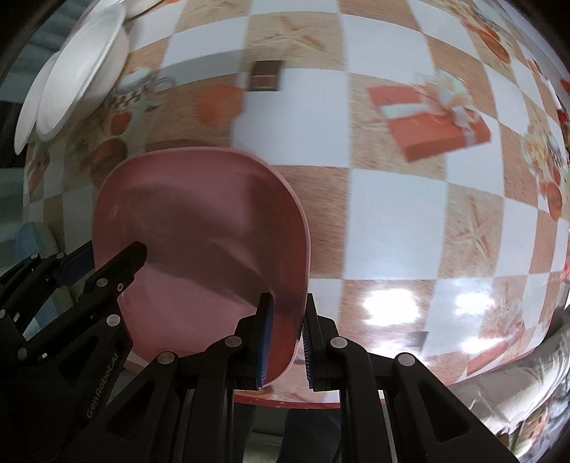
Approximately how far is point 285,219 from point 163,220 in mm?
74

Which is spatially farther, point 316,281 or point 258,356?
point 316,281

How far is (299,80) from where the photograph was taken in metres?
0.12

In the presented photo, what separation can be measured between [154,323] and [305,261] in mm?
114

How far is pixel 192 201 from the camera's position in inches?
4.47

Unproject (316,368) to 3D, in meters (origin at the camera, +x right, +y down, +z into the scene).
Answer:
(0.011, 0.044, 0.068)

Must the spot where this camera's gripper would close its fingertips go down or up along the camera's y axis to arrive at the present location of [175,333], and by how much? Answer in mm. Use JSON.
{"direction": "down", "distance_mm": 25}

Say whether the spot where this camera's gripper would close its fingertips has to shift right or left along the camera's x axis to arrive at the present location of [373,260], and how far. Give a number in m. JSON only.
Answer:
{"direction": "right", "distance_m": 0.056}

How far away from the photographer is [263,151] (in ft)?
0.43

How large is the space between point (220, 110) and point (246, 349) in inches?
5.83

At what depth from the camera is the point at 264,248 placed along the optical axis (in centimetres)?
11.8

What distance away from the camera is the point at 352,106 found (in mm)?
123

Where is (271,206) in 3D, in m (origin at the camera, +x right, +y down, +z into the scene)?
(-0.007, -0.018, 0.110)

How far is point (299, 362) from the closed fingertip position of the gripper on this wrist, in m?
0.06

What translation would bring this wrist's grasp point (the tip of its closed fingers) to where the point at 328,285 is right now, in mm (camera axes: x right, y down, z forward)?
(27, -9, 7)

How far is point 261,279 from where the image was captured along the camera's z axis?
12.2 cm

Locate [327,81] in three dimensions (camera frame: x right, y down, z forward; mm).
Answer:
(30, -114, 122)

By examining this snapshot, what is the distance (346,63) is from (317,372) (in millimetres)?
190

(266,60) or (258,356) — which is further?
(266,60)

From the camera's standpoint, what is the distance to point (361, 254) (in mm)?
133

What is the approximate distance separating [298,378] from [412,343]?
0.09m

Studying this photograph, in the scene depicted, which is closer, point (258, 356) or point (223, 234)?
point (258, 356)

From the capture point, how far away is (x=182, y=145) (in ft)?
0.44

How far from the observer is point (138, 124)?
13.5cm

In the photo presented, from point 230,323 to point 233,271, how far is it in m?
0.03
